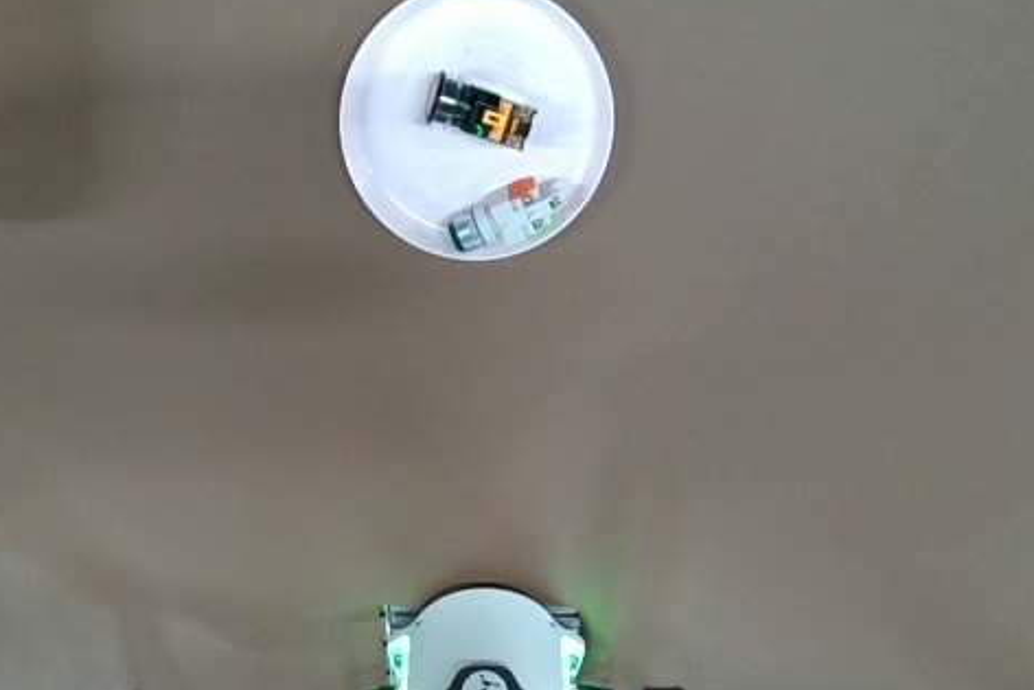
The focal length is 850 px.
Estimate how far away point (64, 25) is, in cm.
56.3
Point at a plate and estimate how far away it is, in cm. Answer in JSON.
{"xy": [498, 38], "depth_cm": 55.0}
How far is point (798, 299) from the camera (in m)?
0.635
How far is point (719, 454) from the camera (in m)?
0.704
